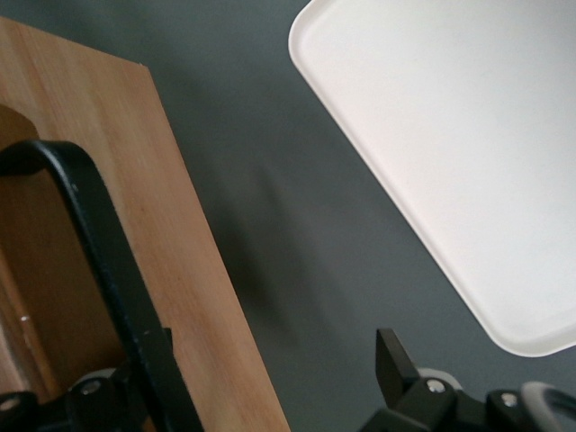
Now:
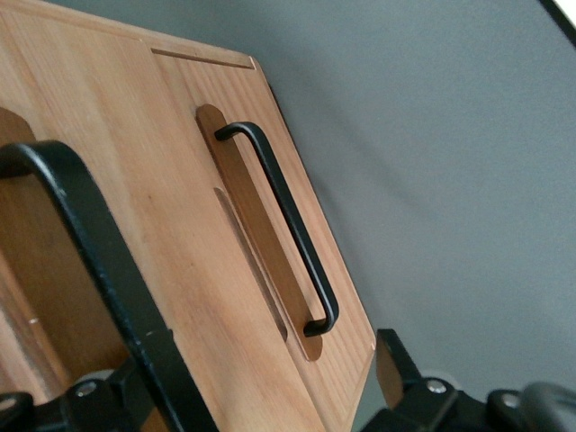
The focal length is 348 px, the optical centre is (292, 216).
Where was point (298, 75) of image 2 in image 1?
hidden
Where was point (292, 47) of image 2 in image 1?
hidden
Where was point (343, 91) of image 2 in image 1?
[209, 179]
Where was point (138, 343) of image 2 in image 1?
on the gripper
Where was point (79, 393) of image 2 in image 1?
on the gripper
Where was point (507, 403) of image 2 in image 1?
on the gripper
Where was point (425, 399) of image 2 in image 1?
on the gripper
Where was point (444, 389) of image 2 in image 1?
on the gripper
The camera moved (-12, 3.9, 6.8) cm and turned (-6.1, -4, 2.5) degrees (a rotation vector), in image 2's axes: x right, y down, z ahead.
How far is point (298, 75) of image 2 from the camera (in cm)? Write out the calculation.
In image 1: hidden, so can't triangulate
Depth ≈ 34.7 cm
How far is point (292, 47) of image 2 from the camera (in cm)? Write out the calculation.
In image 1: hidden, so can't triangulate
Depth ≈ 34.1 cm
